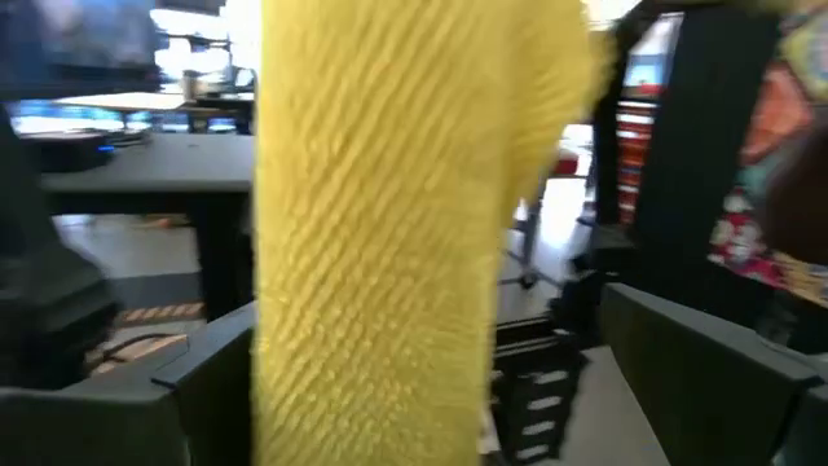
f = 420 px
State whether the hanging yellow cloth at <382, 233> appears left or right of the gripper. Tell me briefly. Left, that's it.
